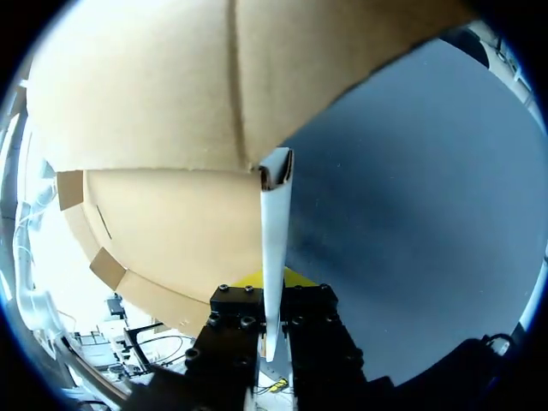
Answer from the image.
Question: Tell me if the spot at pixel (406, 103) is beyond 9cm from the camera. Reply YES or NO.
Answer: YES.

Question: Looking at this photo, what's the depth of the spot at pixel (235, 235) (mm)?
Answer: 95mm from the camera.

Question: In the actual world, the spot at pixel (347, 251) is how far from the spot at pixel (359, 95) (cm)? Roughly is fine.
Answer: I'd say 21cm.

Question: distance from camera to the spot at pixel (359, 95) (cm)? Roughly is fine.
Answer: It's roughly 20cm from the lens.

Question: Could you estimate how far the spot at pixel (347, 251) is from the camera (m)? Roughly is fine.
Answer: The spot at pixel (347, 251) sits about 0.18m away.

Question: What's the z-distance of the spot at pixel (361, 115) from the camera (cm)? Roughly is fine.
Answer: I'd say 19cm.

